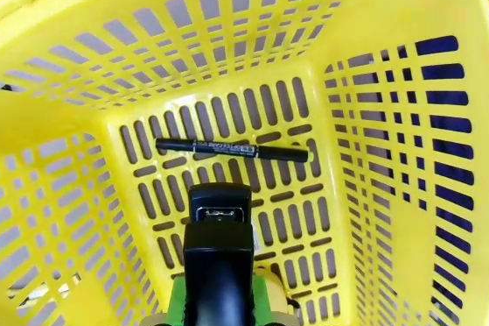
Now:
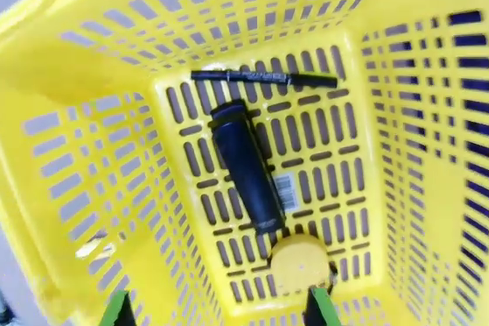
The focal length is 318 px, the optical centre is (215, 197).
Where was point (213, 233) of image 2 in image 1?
[172, 277]
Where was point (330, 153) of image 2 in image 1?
[291, 193]
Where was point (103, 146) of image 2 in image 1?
[45, 195]
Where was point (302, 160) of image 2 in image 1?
[262, 201]
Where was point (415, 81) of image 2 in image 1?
[382, 117]
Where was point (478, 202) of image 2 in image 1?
[448, 252]
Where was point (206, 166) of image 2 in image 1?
[161, 208]
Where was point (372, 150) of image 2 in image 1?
[336, 189]
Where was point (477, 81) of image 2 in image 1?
[449, 119]
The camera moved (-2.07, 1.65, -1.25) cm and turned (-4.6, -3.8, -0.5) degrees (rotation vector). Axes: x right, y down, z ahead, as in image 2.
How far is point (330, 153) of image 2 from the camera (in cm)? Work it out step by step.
Match in image 1: (291, 193)
Lens distortion: too large to triangulate
Estimated depth: about 28.2 cm
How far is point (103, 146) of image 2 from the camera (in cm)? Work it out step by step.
Match in image 1: (45, 195)
Lens distortion: too large to triangulate
Estimated depth: about 19.7 cm
